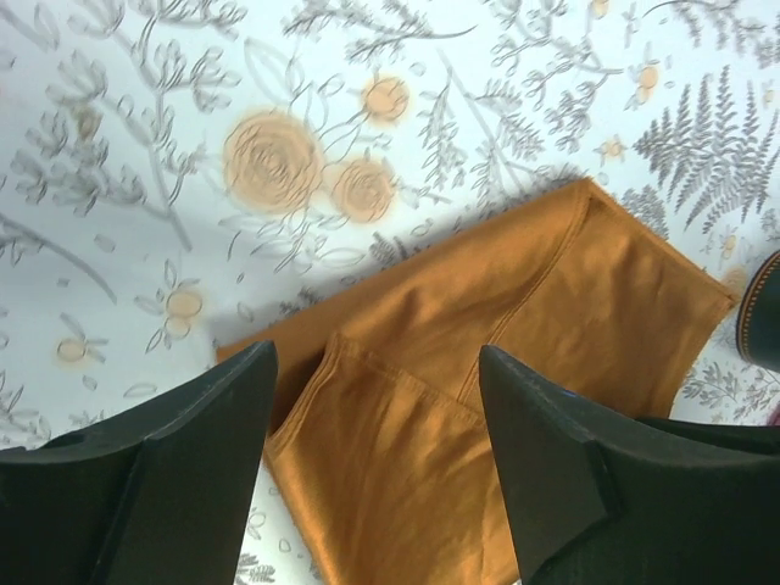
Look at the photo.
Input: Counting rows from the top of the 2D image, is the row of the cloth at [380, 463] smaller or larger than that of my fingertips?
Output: larger
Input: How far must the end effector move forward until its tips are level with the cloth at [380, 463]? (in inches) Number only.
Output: 0.3
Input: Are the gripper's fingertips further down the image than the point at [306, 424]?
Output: no
